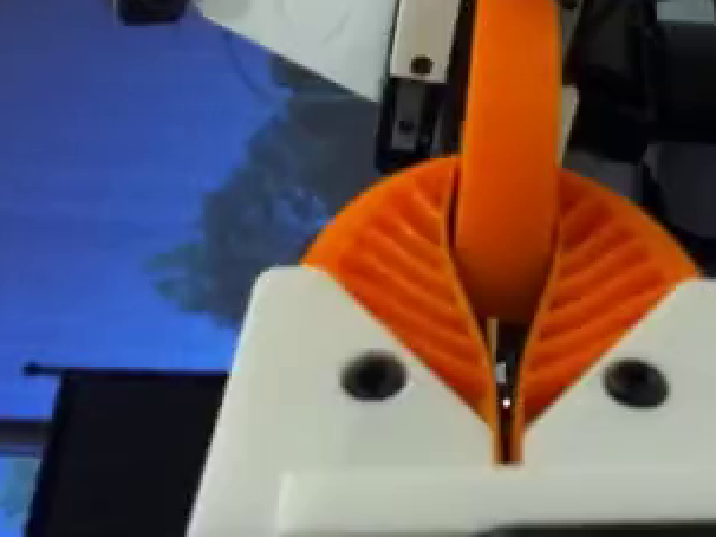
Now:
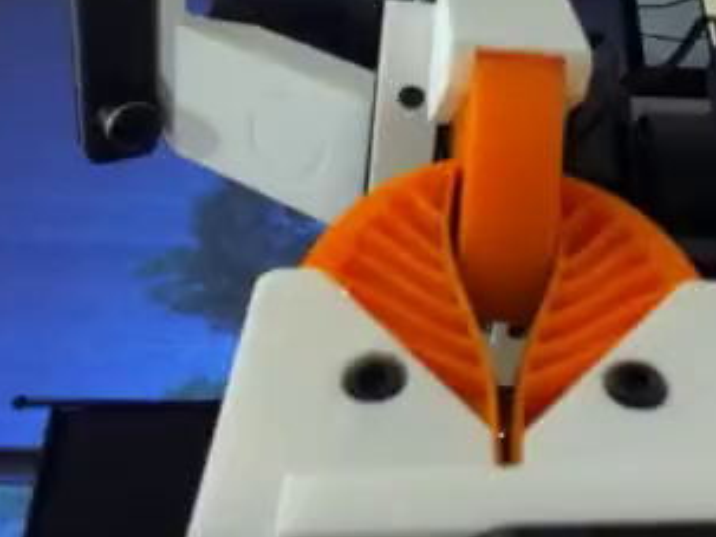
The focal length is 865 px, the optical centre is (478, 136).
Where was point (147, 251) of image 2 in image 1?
[157, 228]
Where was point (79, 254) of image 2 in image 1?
[90, 228]
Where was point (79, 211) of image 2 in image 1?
[91, 187]
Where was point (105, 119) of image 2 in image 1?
out of view
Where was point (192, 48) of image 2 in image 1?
out of view
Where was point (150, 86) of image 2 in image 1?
out of view
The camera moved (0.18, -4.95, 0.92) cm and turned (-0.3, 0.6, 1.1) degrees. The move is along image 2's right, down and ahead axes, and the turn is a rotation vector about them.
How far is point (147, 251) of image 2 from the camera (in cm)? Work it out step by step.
Same point in image 1: (157, 228)
Lens distortion: small
With the camera's turn undone = (157, 228) rotated by (0.3, -0.6, -1.1) degrees = (149, 230)
Disparity in y = 230 - 251 = -21 px
Pixels from centre = 230 - 136 = 94 px
Depth = (focal length × move down - pixels from centre × move ahead) / disparity = (865 × (-4.95) - 94 × 0.92) / (-21) = (-4281.75 - 86.48) / (-21) = -4368.23 / (-21) = 208.0 cm
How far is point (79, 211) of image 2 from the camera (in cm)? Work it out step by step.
Same point in image 1: (91, 187)
Lens distortion: small
With the camera's turn undone = (91, 187) rotated by (0.3, -0.6, -1.1) degrees = (81, 190)
Disparity in y = 190 - 211 = -21 px
Pixels from centre = 190 - 136 = 54 px
Depth = (focal length × move down - pixels from centre × move ahead) / disparity = (865 × (-4.95) - 54 × 0.92) / (-21) = (-4281.75 - 49.68) / (-21) = -4331.43 / (-21) = 206.3 cm
